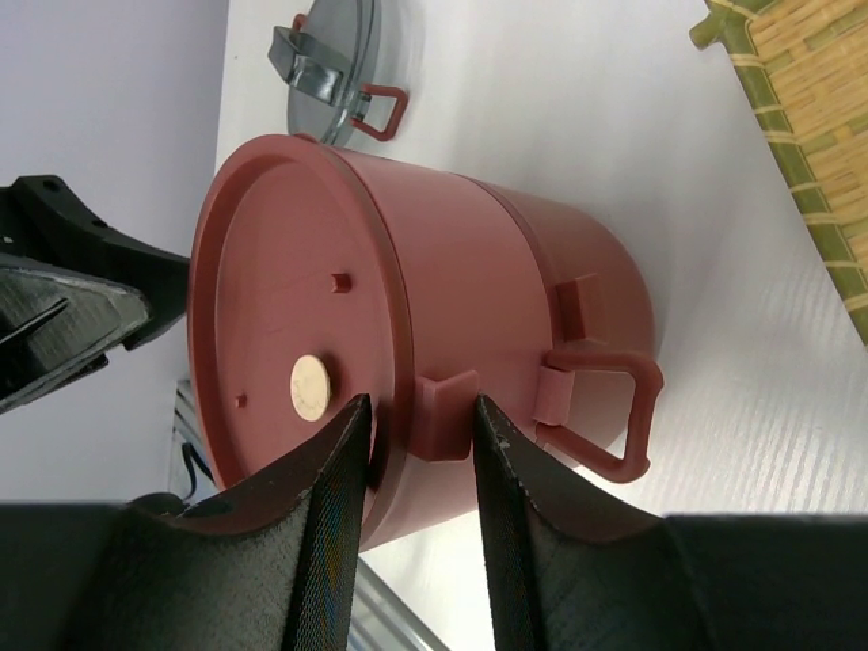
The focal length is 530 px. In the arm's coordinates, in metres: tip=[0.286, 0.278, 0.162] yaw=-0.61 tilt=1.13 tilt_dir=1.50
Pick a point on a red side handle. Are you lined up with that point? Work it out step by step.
Red side handle: at (598, 358)
Spot straight below the gripper: (655, 377)
Gap right in the picture ~ 0.026 m (as if seen from straight overhead; perspective puts the point's pixel left of the landing spot)
Gap up in the picture ~ 0.012 m
Picture right, in the arm's axes = (cos(yaw), sin(yaw)) = (cos(-0.61), sin(-0.61)) = (0.820, -0.573)
Picture up, in the arm's axes = (-sin(yaw), cos(yaw)) = (0.573, 0.820)
Move = gap right * picture right + gap up * picture up = 0.026 * (0.820, -0.573) + 0.012 * (0.573, 0.820) = (0.028, -0.005) m
Goal = tip + move = (0.286, 0.278) + (0.028, -0.005) = (0.314, 0.273) m
Length of the move = sqrt(0.028**2 + (-0.005)**2) = 0.028 m
Lined up (within 0.02 m)? 0.028 >= 0.02, so no
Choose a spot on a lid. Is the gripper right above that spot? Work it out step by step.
Lid: at (323, 57)
Spot straight below the gripper: (655, 377)
Gap right in the picture ~ -0.236 m
Gap up in the picture ~ 0.231 m
Picture right, in the arm's axes = (cos(yaw), sin(yaw)) = (cos(-0.61), sin(-0.61)) = (0.820, -0.573)
Picture up, in the arm's axes = (-sin(yaw), cos(yaw)) = (0.573, 0.820)
Move = gap right * picture right + gap up * picture up = -0.236 * (0.820, -0.573) + 0.231 * (0.573, 0.820) = (-0.061, 0.325) m
Goal = tip + move = (0.286, 0.278) + (-0.061, 0.325) = (0.225, 0.603) m
Length of the move = sqrt((-0.061)**2 + 0.325**2) = 0.331 m
Lined up (within 0.02 m)? 0.331 >= 0.02, so no
